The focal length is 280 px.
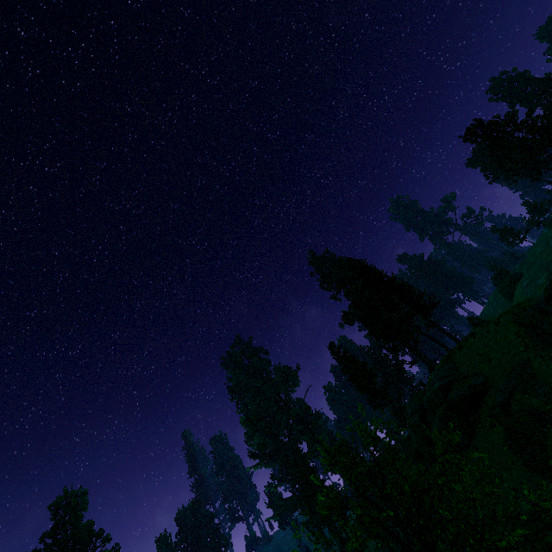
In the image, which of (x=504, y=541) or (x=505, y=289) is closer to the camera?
(x=504, y=541)

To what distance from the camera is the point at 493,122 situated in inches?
1657

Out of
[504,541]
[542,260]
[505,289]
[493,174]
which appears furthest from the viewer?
[493,174]

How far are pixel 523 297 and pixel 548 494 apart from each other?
50.2 metres

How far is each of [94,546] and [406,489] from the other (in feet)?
309

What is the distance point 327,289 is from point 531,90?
236 ft

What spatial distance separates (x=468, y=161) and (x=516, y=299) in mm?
38922

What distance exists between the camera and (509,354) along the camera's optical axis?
67.9 ft

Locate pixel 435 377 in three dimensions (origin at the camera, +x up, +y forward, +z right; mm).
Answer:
(-9627, 26219, 15117)

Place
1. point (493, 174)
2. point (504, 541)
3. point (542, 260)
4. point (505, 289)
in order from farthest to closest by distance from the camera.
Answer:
point (493, 174) → point (505, 289) → point (542, 260) → point (504, 541)

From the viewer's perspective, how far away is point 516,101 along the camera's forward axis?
7162 centimetres

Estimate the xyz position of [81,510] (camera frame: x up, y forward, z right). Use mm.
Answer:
(-59921, 70625, -49769)

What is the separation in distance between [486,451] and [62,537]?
3681 inches

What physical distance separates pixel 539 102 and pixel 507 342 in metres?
82.0

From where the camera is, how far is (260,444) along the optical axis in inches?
2975

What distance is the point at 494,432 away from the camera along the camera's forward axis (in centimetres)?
1989

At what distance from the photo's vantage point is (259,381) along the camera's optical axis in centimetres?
7694

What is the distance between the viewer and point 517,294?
186 ft

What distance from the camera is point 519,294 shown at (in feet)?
180

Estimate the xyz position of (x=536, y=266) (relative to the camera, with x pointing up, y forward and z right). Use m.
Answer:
(1.81, 55.22, 52.20)

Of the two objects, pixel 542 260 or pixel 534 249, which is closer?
pixel 542 260

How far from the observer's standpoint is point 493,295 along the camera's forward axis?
71.4 metres
